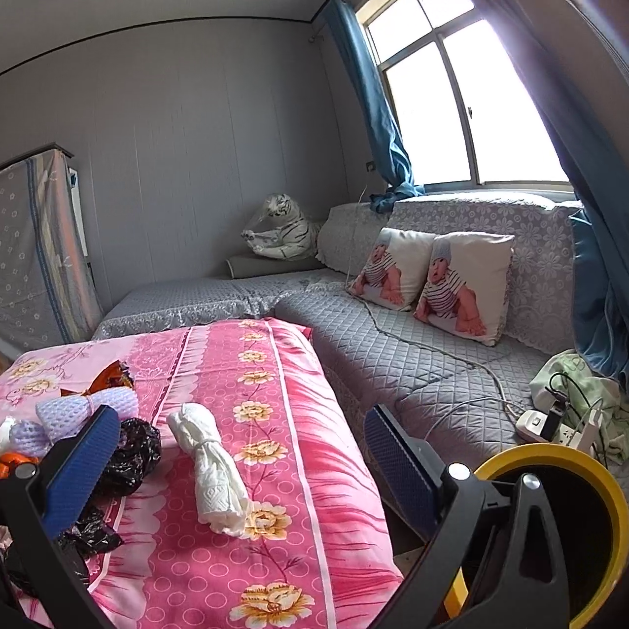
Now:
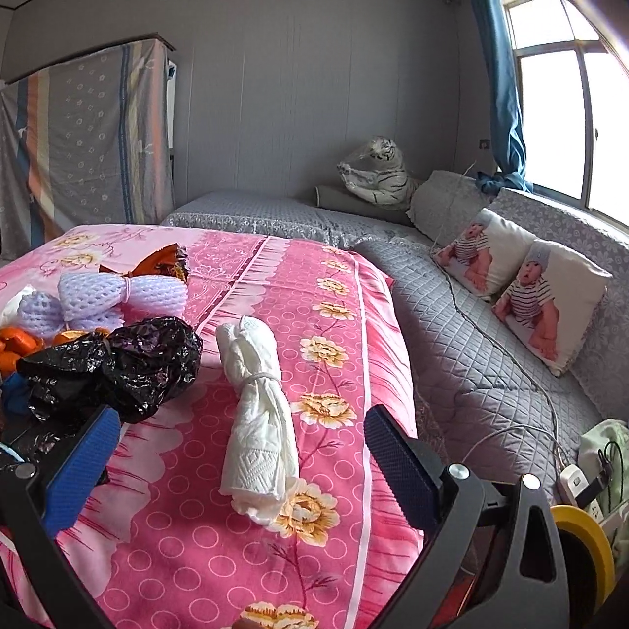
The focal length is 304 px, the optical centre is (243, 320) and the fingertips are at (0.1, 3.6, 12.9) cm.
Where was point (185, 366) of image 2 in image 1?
[151, 450]
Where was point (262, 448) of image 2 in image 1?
[216, 485]
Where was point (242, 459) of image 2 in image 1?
[205, 495]
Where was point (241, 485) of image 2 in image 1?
[209, 509]
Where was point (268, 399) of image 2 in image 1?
[213, 455]
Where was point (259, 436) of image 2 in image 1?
[212, 478]
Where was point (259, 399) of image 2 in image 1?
[207, 457]
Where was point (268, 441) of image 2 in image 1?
[219, 479]
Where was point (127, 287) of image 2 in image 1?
[91, 403]
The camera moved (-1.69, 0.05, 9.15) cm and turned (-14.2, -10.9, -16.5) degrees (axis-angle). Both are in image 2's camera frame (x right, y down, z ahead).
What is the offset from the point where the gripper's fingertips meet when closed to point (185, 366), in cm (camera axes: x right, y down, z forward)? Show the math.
Match in image 1: (151, 450)
Lens distortion: too large to triangulate
Depth ≈ 20.1 cm
Right of the camera = (x − centre x) × depth ÷ focal length = (185 − 243) × 20.1 ÷ 304 = -3.8 cm
Down from the camera = (y − centre y) × depth ÷ focal length = (366 − 320) × 20.1 ÷ 304 = 3.0 cm
Offset = (right, down, depth) − fingertips = (-3.8, 3.0, 20.1) − (0.1, 3.6, 12.9) = (-3.9, -0.6, 7.2) cm
Between the fingers? no
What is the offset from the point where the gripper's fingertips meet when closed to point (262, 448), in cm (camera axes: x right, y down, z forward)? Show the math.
Match in image 1: (216, 485)
Lens distortion: too large to triangulate
Depth ≈ 15.2 cm
Right of the camera ≈ 1.0 cm
Down from the camera ≈ 6.9 cm
Offset = (right, down, depth) − fingertips = (1.0, 6.9, 15.2) − (0.1, 3.6, 12.9) = (0.9, 3.3, 2.3) cm
Between the fingers? no
